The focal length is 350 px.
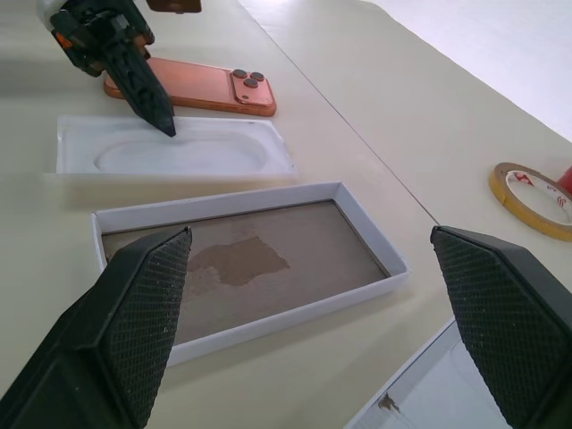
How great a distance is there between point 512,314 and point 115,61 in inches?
10.96

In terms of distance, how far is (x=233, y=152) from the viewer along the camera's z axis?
0.30m

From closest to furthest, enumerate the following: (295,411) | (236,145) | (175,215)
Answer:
1. (295,411)
2. (175,215)
3. (236,145)

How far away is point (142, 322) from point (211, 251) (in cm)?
15.6

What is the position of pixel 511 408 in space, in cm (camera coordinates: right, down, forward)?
(4.5, 3.8, 6.8)

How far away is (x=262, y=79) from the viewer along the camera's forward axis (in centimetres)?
38.7

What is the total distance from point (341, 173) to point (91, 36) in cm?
22.3

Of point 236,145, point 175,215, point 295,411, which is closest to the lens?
point 295,411

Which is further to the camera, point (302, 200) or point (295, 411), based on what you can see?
point (302, 200)

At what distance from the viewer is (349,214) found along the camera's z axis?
0.28 metres

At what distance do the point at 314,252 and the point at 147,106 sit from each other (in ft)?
0.54

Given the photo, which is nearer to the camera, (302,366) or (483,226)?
(302,366)

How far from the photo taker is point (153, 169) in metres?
0.26

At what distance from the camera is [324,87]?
0.45 m

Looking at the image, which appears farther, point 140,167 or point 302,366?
point 140,167

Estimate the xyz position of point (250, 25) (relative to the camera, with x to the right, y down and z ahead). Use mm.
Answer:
(-48, -297, 550)

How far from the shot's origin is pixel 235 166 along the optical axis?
288mm

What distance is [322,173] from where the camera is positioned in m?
0.32

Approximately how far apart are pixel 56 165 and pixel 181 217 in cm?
9.6

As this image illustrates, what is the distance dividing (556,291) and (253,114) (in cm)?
32.3

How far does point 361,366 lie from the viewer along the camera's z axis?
19.6 cm

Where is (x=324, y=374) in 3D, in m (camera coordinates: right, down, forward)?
(0.023, 0.085, 0.188)

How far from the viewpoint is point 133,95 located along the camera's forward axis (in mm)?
261
